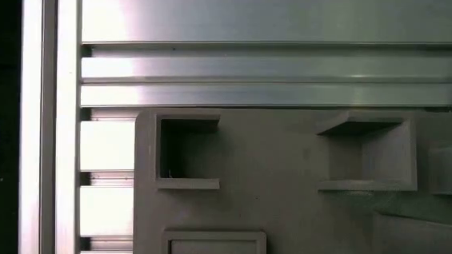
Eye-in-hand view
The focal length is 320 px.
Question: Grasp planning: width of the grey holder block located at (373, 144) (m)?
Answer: 0.046 m

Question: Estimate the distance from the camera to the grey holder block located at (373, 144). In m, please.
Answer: 0.175 m

